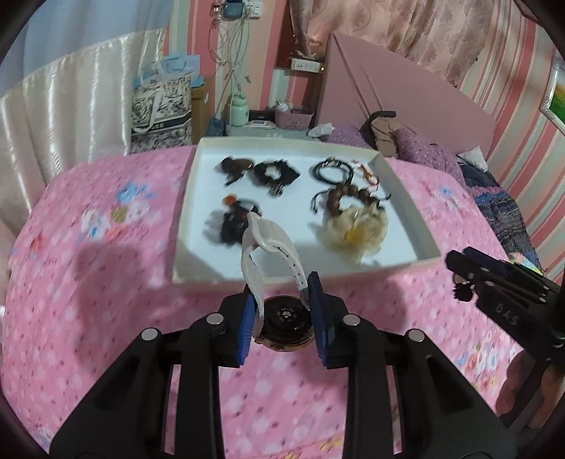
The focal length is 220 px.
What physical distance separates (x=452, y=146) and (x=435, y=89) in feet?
1.82

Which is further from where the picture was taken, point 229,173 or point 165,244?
point 229,173

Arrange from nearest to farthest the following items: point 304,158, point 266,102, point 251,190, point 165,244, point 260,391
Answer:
point 260,391 → point 165,244 → point 251,190 → point 304,158 → point 266,102

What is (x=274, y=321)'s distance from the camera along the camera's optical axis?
0.357ft

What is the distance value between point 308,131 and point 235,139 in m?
0.86

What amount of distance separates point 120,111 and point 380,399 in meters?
0.67

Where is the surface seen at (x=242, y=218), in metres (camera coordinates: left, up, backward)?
(0.040, 0.008, -0.220)

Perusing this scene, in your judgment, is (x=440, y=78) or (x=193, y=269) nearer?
(x=193, y=269)

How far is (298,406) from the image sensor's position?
0.15 meters

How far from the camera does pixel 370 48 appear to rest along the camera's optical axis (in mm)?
776

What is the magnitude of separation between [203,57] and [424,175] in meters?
1.05

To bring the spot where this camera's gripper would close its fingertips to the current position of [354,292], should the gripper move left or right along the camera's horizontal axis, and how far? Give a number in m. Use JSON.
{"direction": "right", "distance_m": 0.083}

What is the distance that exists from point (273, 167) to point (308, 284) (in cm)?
25.8

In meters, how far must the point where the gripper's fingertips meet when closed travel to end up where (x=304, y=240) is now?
0.14

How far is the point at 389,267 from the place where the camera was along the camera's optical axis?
22.0 centimetres

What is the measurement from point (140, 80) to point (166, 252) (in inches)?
31.27

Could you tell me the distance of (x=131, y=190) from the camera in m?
0.25

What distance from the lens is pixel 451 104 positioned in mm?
1032

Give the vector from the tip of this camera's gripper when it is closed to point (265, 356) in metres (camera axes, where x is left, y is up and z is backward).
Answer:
(0.015, -0.086, -0.045)

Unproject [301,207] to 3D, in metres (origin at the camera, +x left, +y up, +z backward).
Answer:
(-0.025, 0.024, -0.296)

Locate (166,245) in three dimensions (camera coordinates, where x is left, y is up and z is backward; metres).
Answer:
(0.133, -0.023, -0.226)

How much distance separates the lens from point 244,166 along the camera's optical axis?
0.32 meters

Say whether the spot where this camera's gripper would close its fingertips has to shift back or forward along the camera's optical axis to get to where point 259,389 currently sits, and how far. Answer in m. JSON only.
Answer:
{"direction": "forward", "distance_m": 0.024}

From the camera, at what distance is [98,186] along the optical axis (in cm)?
25.4

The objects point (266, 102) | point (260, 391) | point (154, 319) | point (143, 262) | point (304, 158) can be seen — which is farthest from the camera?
point (266, 102)

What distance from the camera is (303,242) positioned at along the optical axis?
26.2cm

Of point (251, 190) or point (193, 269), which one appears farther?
point (251, 190)
